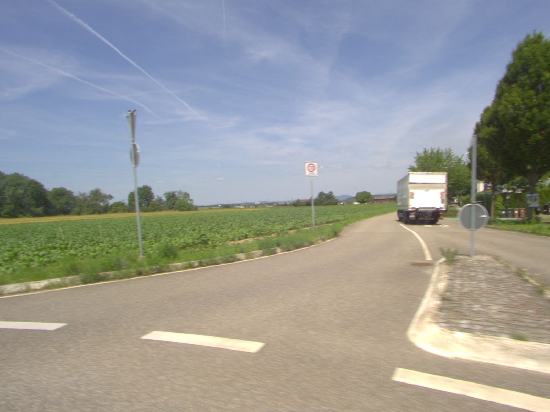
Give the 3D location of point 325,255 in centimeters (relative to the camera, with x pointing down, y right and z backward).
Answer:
(141, 149, -989)

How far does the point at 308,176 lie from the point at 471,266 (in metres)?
10.4

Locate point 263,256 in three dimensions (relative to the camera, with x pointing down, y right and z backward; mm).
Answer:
(1458, -341, -10130)

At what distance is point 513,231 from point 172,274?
16.4 m

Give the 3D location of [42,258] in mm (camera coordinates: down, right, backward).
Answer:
(1862, -8509, -12912)

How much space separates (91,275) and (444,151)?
42.5 m

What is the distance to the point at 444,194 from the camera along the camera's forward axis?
74.4 ft

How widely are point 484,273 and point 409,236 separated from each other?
9.56 meters

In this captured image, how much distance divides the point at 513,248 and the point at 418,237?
4.49 m

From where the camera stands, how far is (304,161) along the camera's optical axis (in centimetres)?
1604

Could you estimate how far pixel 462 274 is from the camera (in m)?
5.87

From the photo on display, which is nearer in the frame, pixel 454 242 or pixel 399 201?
pixel 454 242

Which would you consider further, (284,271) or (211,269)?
(211,269)

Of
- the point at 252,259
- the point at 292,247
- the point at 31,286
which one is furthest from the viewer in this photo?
the point at 292,247

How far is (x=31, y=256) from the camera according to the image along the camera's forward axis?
538 inches

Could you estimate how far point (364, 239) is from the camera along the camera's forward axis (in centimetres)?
1426

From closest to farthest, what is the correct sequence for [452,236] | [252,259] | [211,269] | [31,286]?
[31,286]
[211,269]
[252,259]
[452,236]

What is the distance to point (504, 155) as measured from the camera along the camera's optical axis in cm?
1806

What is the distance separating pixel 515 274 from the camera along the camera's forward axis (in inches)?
232

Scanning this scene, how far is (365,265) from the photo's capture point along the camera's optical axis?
26.5ft

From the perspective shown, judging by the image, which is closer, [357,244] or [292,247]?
[292,247]

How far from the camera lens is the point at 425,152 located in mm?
39849

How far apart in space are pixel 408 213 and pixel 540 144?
413 inches
